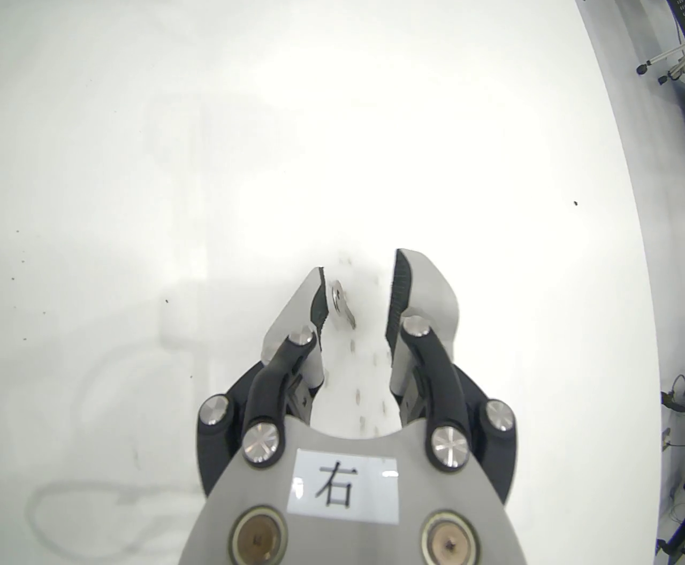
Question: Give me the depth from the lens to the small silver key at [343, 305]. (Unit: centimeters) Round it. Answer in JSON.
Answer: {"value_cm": 15}

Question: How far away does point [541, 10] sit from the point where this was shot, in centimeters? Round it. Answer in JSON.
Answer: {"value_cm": 21}

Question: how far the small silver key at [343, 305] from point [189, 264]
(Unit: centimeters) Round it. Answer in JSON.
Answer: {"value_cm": 9}

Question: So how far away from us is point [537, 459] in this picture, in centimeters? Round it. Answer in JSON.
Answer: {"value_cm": 17}

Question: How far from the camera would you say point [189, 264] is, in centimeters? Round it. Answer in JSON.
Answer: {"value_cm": 13}

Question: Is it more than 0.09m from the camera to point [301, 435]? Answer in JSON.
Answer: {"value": false}

